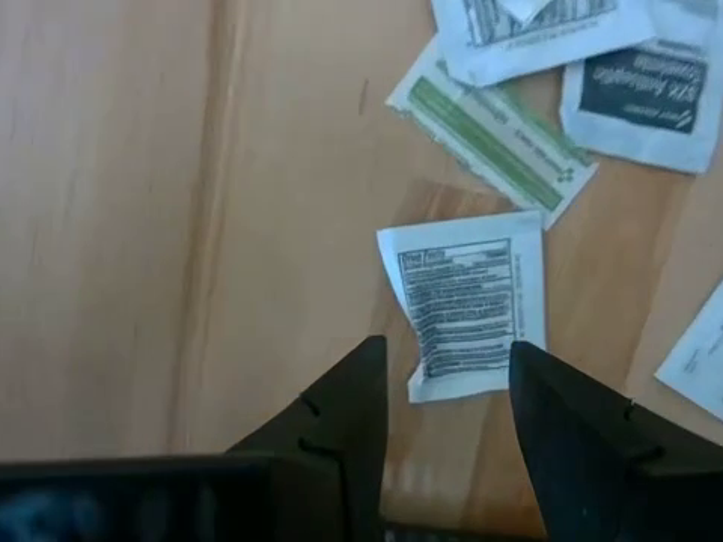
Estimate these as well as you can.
How far off is the green-striped strip at 494,134 from whoever took this picture? Reply in plain English.
That's 13.7 cm.
Tell me how far into the scene the surface at 357,444 sits, measured from the camera. Reply in plain English.
Estimated at 7.0 cm.
Is the surface at 416,181 nearer than 20 cm to the camera or not?
yes
What's the distance to the surface at 417,228 from the camera position? Reply in plain English.
About 14.3 cm from the camera.
What is the distance between the camera and the surface at 306,312? Reply in plain English.
14.9 cm from the camera.
Depth to the surface at 589,353, please. Reply in plain English.
Maybe 15.0 cm.
